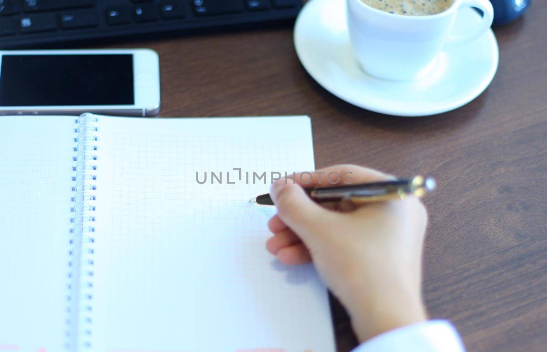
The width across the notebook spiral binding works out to 1.5 cm.
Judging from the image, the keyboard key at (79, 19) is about 2.8 cm long.
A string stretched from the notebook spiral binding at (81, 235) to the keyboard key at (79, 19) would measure 18.6 cm.
